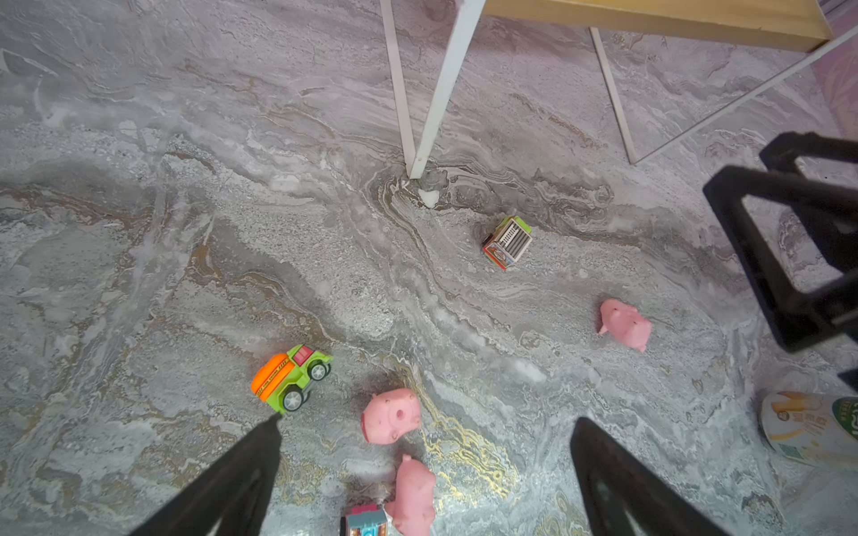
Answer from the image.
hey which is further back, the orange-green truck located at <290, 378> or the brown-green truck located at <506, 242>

the brown-green truck

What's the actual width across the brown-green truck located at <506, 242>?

4.3 centimeters

